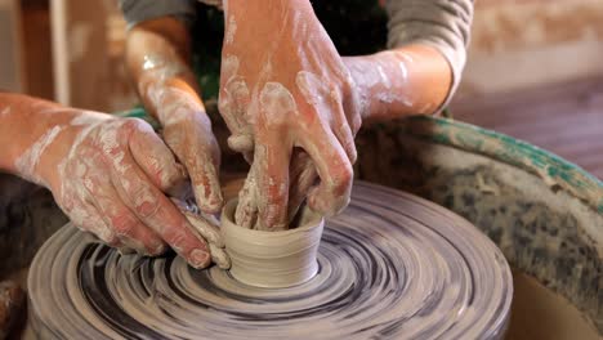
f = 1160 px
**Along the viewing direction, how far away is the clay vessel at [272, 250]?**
108.6 cm

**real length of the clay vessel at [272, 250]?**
8.5 cm

